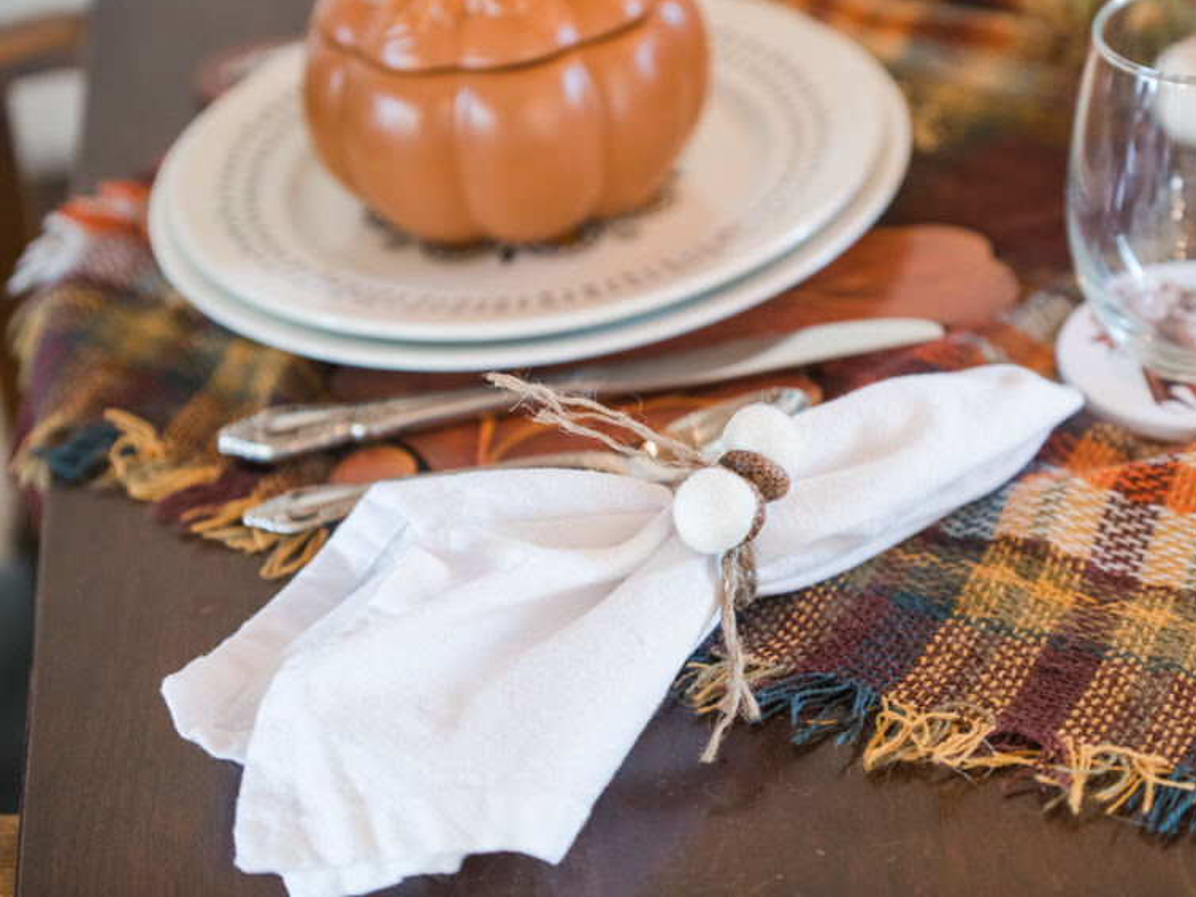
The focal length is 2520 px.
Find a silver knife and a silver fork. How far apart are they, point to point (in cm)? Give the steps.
Silver knife: pixel (611, 377), depth ~ 85.3 cm
Silver fork: pixel (643, 464), depth ~ 74.9 cm
Offset in the image plane ~ 3.1 cm
Depth offset = 85.3 - 74.9 = 10.4 cm
Straight-line distance = sqrt(offset in the image plane**2 + depth offset**2) = sqrt(3.1**2 + 10.4**2) = 10.9 cm
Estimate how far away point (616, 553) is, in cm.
73.0
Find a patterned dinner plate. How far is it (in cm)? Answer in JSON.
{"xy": [568, 340], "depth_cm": 85.3}
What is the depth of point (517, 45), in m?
0.843
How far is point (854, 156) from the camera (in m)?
0.914
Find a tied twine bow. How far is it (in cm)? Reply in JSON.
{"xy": [687, 461], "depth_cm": 74.0}
